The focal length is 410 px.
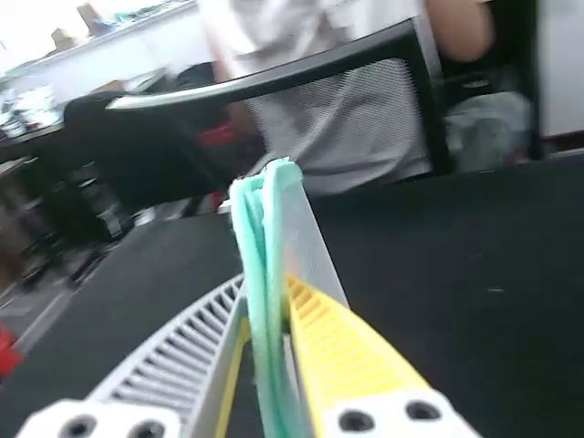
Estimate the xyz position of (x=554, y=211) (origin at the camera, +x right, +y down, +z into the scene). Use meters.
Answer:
(0.252, -0.003, 0.386)

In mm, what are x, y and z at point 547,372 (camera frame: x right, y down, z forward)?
(176, 106, 277)

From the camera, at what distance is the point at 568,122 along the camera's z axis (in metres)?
1.549

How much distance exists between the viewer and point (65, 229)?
2.148 metres

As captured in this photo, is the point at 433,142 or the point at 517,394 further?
the point at 433,142

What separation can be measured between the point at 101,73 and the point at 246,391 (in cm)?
201.3

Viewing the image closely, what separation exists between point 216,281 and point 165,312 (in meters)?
0.063

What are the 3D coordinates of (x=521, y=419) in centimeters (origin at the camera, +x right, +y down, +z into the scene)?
(15.0, 12.9, 26.0)

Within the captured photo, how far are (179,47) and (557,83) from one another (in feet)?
4.950

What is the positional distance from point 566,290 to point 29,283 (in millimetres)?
2207

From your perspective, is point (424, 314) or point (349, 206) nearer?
point (424, 314)

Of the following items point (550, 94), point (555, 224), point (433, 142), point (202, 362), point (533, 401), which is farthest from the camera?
point (550, 94)

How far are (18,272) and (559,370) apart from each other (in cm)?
236.9

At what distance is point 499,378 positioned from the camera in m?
0.284

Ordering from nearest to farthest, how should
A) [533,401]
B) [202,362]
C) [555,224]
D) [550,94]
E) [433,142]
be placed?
[202,362] → [533,401] → [555,224] → [433,142] → [550,94]

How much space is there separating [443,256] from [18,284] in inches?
86.13

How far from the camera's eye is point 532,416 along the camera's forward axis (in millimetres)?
259

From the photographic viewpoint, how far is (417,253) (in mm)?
399

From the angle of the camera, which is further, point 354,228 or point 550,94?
point 550,94

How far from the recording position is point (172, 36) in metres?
1.820

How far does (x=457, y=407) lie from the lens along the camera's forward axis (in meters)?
0.278

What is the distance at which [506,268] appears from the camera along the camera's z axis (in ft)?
1.158

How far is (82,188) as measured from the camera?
198.1 centimetres
